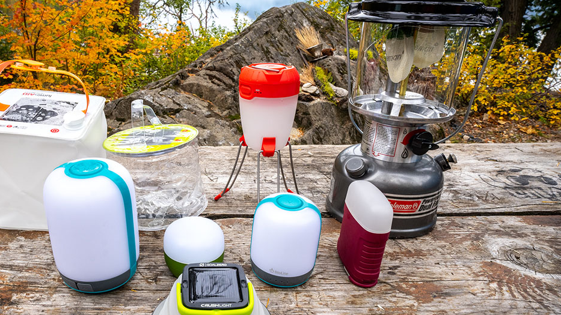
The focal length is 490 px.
### What's the distance from my viewpoint to the wire tripod stand seen at x=264, y=152?
a. 61.9 cm b. 100.8 cm
a

### Farther one, the teal and white led lantern seen at x=92, y=223 or the point at x=216, y=301?
a. the point at x=216, y=301 b. the teal and white led lantern seen at x=92, y=223
b

### i need the depth for the point at x=502, y=212
a. 107.6 cm b. 43.2 cm c. 68.2 cm
c

### Going by depth from the camera, is the point at x=291, y=206 the nearer one relative to the point at x=242, y=312?
a. No b. Yes
a

